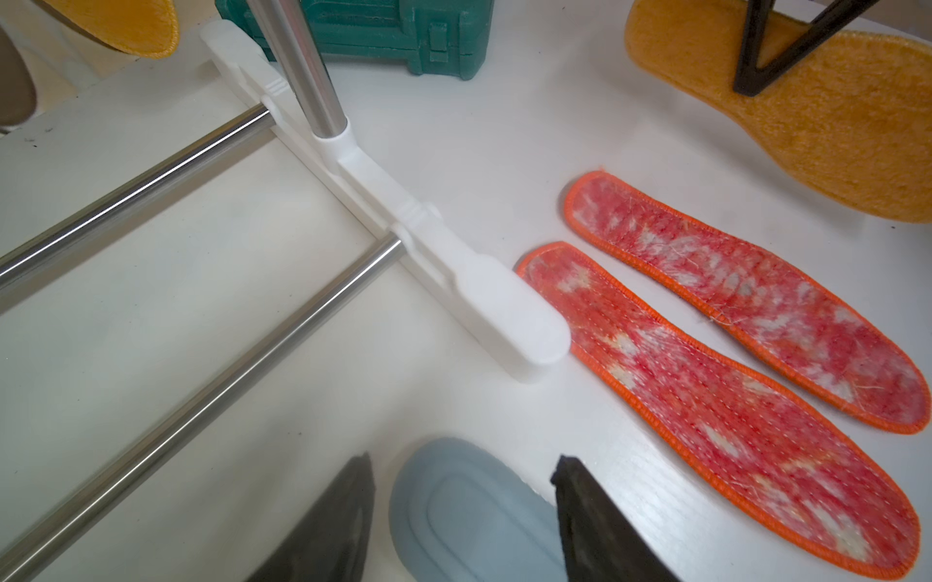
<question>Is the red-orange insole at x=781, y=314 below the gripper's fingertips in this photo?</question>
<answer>nope</answer>
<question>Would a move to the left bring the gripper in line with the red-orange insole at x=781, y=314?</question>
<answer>nope</answer>
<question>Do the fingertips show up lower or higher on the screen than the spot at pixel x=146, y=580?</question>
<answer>higher</answer>
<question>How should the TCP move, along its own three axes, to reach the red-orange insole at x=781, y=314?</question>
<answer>right by 20.7 centimetres, down by 2.1 centimetres, forward by 12.0 centimetres</answer>
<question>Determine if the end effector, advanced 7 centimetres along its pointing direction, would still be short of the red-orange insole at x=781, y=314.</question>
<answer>yep</answer>
